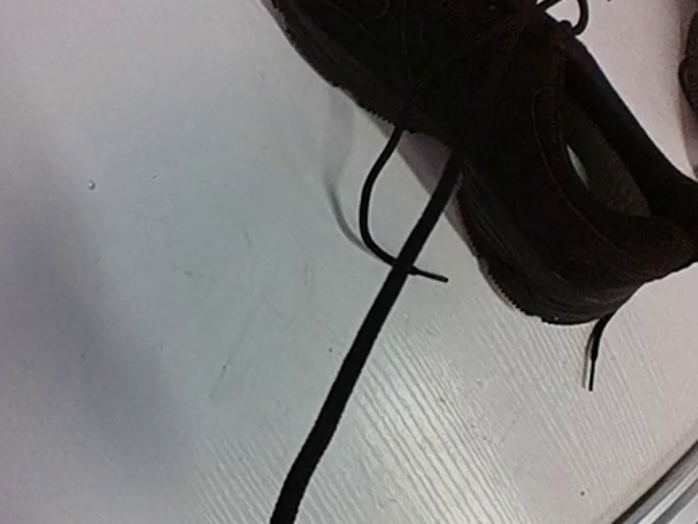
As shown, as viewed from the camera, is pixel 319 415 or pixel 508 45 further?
pixel 319 415

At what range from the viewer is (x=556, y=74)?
8.13 inches

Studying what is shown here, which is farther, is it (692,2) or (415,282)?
(692,2)

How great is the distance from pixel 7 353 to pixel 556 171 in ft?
0.918

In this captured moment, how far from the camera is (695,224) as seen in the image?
195mm

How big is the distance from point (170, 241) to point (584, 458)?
26.6 cm

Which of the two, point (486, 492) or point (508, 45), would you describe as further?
point (486, 492)

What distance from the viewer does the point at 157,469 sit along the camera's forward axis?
0.254 m

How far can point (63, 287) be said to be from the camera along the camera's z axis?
25.6 centimetres

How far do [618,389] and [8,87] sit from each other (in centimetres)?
40.1

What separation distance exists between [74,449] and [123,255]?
105 mm

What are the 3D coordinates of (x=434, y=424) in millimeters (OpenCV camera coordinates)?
(47, 85, 280)

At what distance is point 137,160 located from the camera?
270 millimetres

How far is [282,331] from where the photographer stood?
273 mm

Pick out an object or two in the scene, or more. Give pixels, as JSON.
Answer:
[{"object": "lace", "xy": [336, 389]}]

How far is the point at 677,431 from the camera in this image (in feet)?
1.008

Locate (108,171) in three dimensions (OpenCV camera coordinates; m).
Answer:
(-0.125, -0.049, 0.267)

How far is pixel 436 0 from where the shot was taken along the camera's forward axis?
8.73 inches
